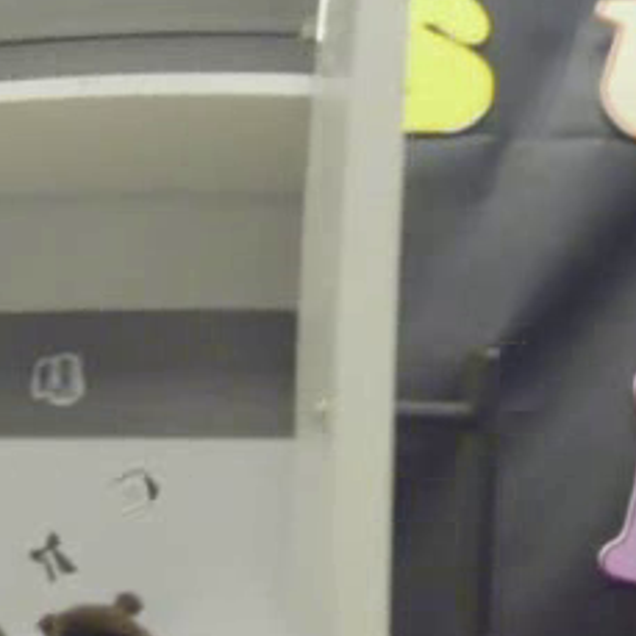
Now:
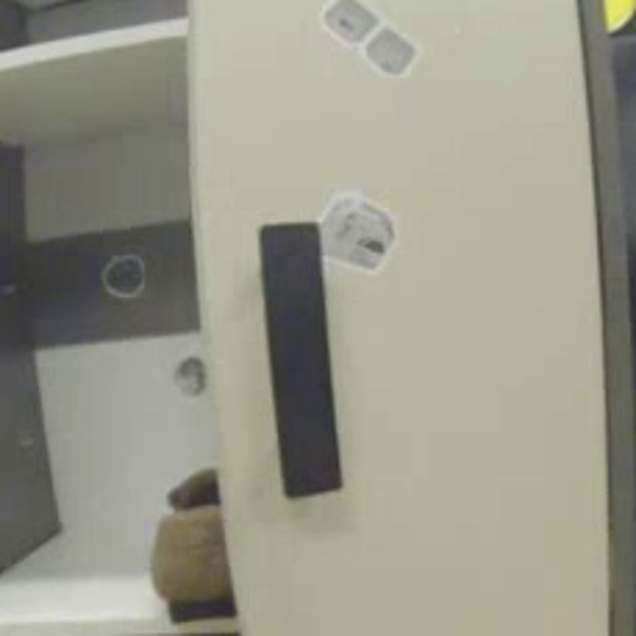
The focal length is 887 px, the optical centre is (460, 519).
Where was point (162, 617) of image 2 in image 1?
out of view
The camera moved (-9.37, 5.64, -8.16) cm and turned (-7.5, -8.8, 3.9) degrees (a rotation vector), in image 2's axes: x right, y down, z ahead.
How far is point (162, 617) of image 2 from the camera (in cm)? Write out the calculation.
In image 1: out of view, so can't triangulate
Depth by eye ≈ 59.8 cm
